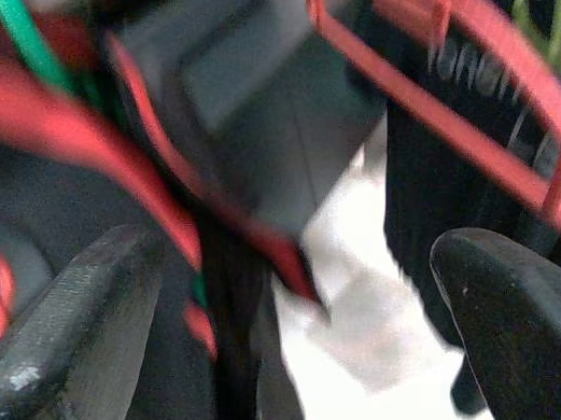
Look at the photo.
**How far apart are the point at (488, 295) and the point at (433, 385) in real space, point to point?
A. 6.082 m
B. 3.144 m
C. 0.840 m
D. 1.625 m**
C. 0.840 m

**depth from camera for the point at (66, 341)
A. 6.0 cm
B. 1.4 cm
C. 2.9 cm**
A. 6.0 cm

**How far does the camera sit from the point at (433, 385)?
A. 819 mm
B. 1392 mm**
A. 819 mm

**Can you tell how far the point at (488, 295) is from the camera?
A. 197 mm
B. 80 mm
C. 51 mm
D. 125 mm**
B. 80 mm

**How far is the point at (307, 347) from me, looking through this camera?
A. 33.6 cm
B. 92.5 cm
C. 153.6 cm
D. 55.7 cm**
B. 92.5 cm

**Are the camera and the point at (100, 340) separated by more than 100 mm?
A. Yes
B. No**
B. No

